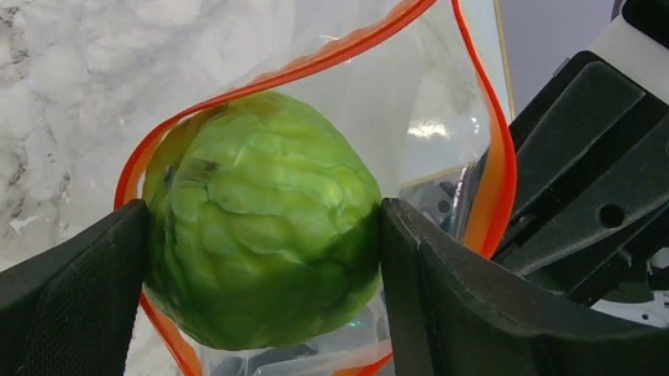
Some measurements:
The gripper needs to line up with the bag at x=143, y=49; what side-to-side move does that take? I need it in cm. Tell me briefly.
Estimate: 10.0 cm to the left.
how much further does the gripper need to advance to be level with the bag at x=143, y=49
I need it in cm. Answer in a sentence.
I'd say 23.0 cm.
How far are the tips of the gripper jaws from the food at x=260, y=194? I need it in cm. Answer in a sentence.
Distance is 2.9 cm.
